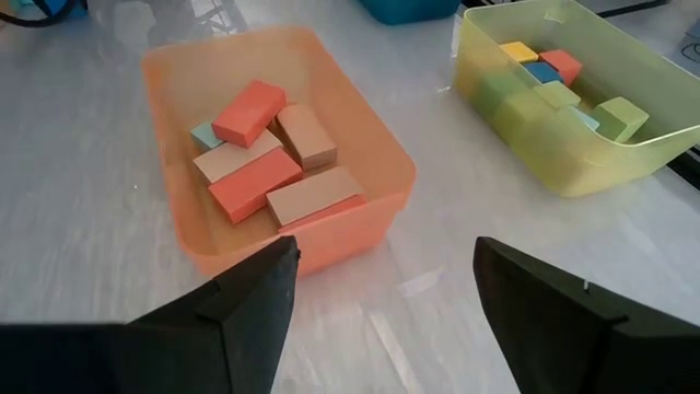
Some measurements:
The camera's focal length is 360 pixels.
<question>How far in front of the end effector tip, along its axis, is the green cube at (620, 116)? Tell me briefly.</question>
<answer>Around 203 millimeters forward.</answer>
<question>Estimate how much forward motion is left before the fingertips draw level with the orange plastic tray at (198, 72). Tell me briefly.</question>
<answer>189 millimeters along the approach axis.</answer>
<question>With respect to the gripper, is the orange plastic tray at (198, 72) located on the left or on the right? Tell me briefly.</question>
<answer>Looks like left.</answer>
